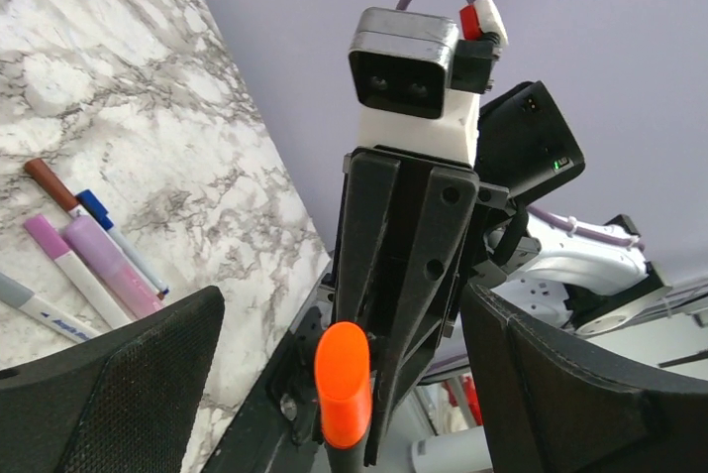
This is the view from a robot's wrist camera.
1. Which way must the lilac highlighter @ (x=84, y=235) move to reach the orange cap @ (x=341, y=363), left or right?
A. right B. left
A
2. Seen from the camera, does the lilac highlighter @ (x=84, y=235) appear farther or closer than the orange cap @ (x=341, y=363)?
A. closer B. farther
B
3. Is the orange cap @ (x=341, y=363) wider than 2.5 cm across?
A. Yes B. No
B
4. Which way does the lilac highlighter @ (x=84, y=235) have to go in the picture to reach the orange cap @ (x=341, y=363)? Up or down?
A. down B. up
A
